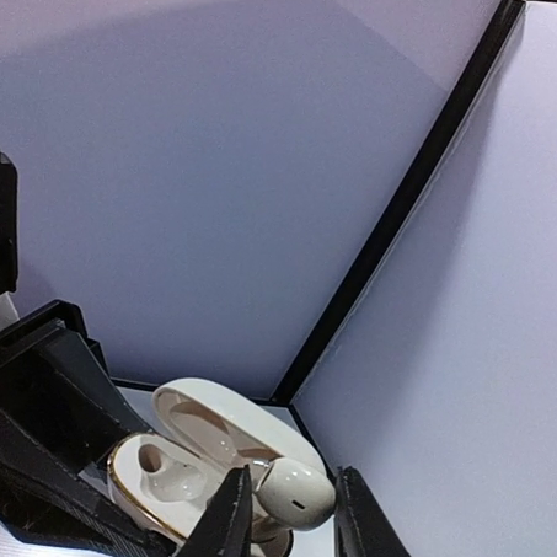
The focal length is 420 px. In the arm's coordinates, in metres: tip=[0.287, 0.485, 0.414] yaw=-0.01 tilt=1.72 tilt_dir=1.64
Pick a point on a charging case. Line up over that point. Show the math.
Charging case: pixel (164, 477)
Where the gripper would land: (295, 486)
Gap right in the image ≈ -0.028 m
Gap up in the image ≈ 0.004 m
Image right, in the arm's axes = (cos(yaw), sin(yaw)) = (cos(-0.01), sin(-0.01)) = (1.000, -0.010)
Image up, in the arm's axes = (-sin(yaw), cos(yaw)) = (0.010, 1.000)
Move = gap right × image right + gap up × image up = -0.028 × (1.000, -0.010) + 0.004 × (0.010, 1.000) = (-0.028, 0.004) m
Goal = tip + move = (0.287, 0.485) + (-0.028, 0.004) = (0.259, 0.489) m
Length of the move = √((-0.028)² + 0.004²) = 0.028 m
Already lined up (within 0.02 m)? 0.028 ≥ 0.02, so no
